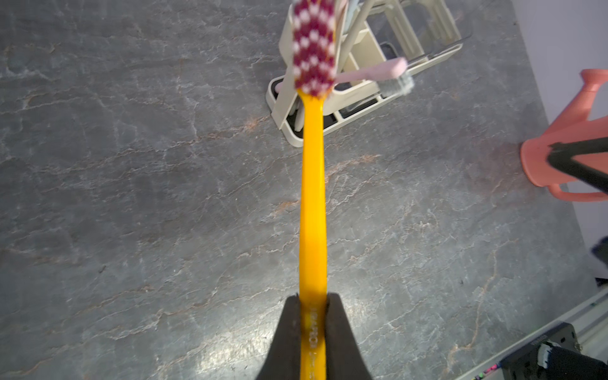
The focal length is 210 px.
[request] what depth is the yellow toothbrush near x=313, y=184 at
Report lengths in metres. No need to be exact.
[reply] 0.09 m
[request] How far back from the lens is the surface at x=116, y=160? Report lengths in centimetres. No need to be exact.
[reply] 20 cm
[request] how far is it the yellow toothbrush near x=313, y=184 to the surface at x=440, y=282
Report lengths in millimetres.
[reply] 316 mm
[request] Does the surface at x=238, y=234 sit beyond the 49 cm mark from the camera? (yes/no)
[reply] no
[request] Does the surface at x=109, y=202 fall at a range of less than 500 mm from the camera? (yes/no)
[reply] yes
